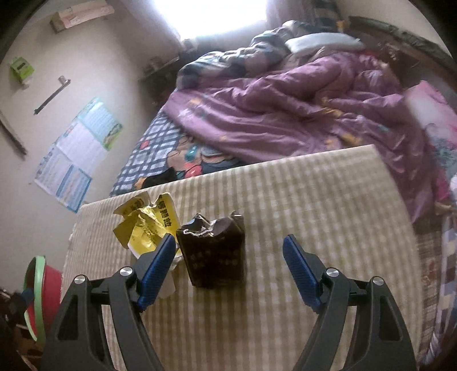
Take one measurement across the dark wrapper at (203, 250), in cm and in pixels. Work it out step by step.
Physical size ≈ 4.7 cm
Edge pixels: (181, 252), (245, 249)
Apparent size = sqrt((245 - 181)^2 + (252 - 249)^2) = 64 px
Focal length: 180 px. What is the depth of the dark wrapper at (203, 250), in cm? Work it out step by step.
Depth = focal length * physical size / apparent size = 180 * 4.7 / 64 = 13.2 cm
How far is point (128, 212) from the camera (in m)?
0.16
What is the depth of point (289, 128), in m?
0.63
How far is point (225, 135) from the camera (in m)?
0.74
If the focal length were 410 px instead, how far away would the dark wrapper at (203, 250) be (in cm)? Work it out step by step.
Depth = focal length * physical size / apparent size = 410 * 4.7 / 64 = 30.1 cm
